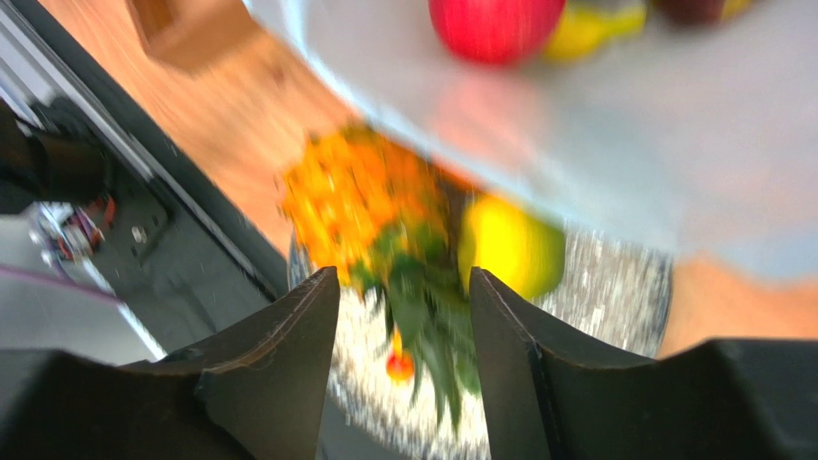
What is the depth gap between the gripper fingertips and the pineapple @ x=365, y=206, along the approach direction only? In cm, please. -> 7.2 centimetres.
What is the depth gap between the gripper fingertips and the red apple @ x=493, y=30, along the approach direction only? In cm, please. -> 13.5 centimetres.
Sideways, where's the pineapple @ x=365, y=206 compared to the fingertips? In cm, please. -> 2.1 centimetres left.
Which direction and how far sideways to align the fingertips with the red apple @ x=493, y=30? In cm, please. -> 4.7 centimetres right.
